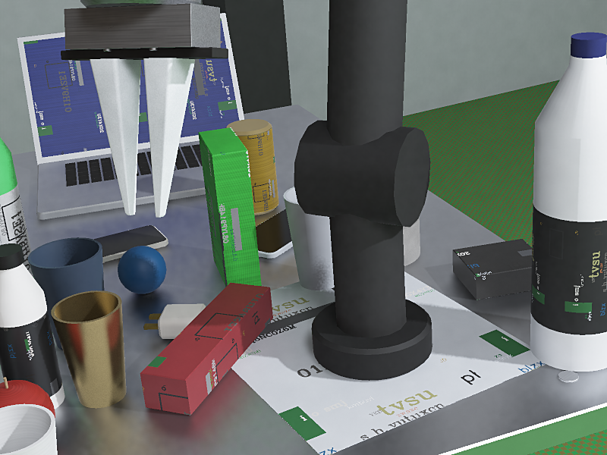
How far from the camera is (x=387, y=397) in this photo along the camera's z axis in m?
0.90

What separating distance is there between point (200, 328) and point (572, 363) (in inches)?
14.31

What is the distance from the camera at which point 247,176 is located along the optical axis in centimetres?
107.4

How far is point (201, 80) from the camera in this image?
164.3 centimetres

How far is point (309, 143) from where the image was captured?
2.887ft

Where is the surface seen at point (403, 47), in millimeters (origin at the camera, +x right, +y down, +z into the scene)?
(89, -161, 858)

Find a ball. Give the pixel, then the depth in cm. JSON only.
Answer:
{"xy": [142, 269], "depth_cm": 110.2}

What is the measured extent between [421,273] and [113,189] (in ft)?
1.76

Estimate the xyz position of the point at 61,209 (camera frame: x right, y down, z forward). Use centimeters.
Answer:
(-34.7, -2.6, 137.8)

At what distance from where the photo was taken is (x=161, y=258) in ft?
3.69

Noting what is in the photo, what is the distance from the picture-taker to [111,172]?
1.51 m

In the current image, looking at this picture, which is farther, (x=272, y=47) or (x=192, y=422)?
(x=272, y=47)

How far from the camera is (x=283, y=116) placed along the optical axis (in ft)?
5.80

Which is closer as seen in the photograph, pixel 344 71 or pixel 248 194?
pixel 344 71

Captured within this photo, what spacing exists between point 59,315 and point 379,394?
1.022 feet

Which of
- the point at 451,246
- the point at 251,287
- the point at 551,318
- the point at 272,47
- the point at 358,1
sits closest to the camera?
the point at 358,1

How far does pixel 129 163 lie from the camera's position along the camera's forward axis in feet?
1.97

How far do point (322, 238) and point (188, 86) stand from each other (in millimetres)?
508
